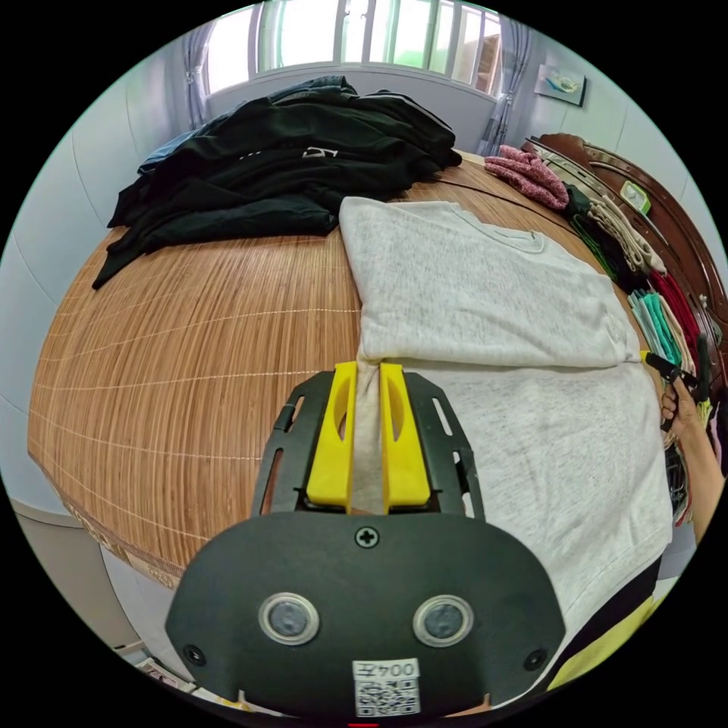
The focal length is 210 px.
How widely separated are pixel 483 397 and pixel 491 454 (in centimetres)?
6.1

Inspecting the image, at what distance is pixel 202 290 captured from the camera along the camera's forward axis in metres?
0.26

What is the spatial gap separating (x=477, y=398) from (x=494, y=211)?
0.63 meters

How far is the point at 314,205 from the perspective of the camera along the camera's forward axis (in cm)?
31.3

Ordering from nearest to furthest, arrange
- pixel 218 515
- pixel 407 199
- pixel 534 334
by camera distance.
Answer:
pixel 218 515
pixel 534 334
pixel 407 199

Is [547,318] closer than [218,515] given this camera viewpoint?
No

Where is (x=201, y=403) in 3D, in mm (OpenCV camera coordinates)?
(-181, 34, 191)

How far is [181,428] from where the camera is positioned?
17.6 cm

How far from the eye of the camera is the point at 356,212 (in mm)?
299

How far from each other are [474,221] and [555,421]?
1.428 feet

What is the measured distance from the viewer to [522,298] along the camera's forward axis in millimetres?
275

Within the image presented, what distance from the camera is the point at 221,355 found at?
8.51 inches

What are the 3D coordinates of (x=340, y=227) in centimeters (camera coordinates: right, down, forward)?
(-4.9, -26.5, 34.0)

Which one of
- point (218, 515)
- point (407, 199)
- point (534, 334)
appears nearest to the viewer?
point (218, 515)

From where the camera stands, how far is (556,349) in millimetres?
229

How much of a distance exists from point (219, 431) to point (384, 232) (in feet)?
1.10

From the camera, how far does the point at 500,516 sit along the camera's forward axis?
155mm

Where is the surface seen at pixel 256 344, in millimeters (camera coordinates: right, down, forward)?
(-126, -31, 225)

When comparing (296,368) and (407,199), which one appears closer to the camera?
(296,368)

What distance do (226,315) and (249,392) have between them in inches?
4.81

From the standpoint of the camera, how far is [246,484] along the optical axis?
0.534ft

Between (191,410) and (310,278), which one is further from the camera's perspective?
(310,278)

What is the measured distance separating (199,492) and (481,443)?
288 millimetres
